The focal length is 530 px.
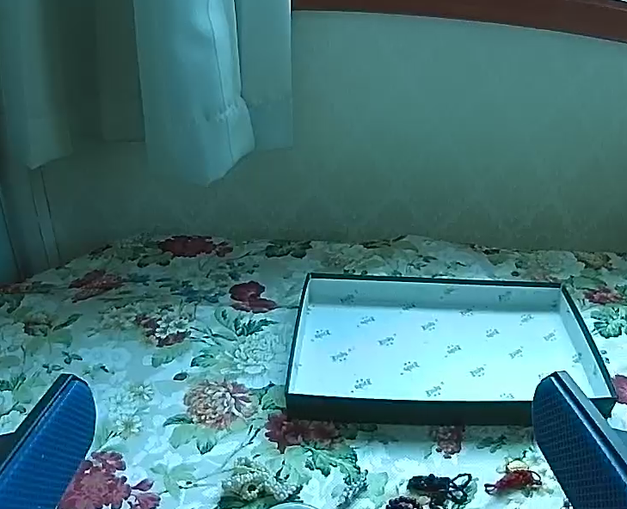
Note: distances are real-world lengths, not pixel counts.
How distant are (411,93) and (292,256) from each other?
1.015ft

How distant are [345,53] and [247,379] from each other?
493 millimetres

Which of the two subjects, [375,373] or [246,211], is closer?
[375,373]

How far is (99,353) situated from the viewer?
1.868 feet

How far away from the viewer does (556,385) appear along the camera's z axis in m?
0.110

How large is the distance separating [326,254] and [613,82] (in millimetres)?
558

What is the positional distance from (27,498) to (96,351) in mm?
529

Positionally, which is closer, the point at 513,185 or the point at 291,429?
the point at 291,429

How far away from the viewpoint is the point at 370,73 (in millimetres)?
766

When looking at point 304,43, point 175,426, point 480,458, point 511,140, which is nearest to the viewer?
point 480,458

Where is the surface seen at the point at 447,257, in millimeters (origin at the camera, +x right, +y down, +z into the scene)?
(199, 5, 773)

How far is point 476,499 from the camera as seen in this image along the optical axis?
409 millimetres

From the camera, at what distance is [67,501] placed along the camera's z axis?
1.285 feet

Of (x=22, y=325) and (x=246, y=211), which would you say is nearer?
(x=22, y=325)

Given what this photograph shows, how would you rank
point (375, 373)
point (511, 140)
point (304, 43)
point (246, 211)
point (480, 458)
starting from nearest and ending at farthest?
point (480, 458) → point (375, 373) → point (304, 43) → point (511, 140) → point (246, 211)

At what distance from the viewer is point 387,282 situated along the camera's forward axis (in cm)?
65.4

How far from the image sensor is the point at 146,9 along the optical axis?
53.4 centimetres

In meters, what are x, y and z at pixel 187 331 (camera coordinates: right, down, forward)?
(-0.149, 0.092, 0.614)

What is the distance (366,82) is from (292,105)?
11.8 centimetres

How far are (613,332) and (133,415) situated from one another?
576mm

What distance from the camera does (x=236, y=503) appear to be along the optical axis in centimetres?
41.0

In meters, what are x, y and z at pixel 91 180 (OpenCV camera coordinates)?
(-0.386, -0.126, 0.861)

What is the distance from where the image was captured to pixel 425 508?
1.323 feet
